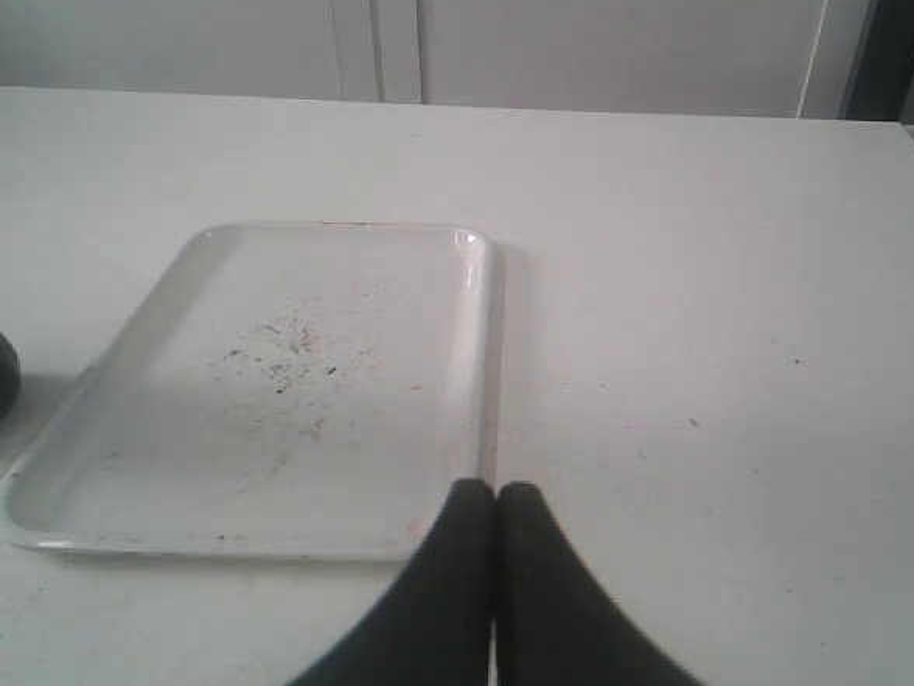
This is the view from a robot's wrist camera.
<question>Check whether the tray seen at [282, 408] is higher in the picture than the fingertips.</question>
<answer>Yes.</answer>
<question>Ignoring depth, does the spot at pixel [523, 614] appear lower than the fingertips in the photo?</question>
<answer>Yes.</answer>
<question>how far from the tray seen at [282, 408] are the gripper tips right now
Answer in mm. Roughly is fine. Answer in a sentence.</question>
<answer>The distance from the fingertips to the tray is 273 mm.</answer>
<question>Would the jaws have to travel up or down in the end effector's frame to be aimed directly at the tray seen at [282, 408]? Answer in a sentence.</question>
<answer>In the tool frame, the vertical direction toward the tray seen at [282, 408] is down.</answer>
